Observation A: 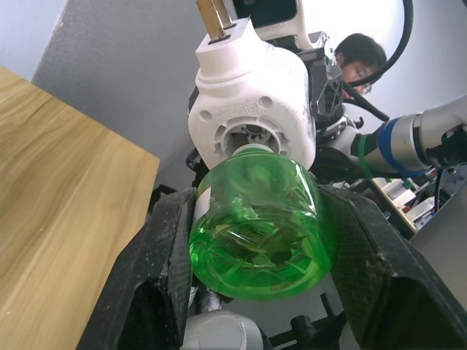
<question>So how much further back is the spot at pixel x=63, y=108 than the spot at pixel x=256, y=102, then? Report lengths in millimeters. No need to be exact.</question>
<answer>383</answer>
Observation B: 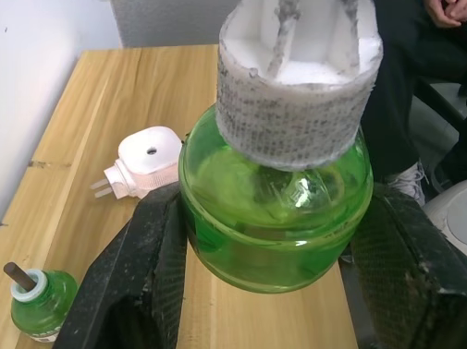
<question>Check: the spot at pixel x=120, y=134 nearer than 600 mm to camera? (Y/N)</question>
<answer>Y.</answer>
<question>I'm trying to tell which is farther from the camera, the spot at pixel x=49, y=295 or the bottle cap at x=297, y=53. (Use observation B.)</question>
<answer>spot at pixel x=49, y=295</answer>
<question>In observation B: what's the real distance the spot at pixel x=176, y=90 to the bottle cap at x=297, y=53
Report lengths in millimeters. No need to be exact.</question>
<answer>417</answer>
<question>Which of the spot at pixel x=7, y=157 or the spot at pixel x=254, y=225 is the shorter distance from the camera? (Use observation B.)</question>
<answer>spot at pixel x=254, y=225</answer>
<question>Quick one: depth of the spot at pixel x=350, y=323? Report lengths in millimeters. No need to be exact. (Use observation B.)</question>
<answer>262</answer>
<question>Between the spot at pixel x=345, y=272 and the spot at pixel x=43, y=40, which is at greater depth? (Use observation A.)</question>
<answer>spot at pixel x=43, y=40</answer>
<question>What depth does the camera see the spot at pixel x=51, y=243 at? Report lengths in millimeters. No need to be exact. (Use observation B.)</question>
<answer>312</answer>
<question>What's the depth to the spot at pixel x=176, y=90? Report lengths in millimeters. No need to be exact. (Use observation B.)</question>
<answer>454</answer>
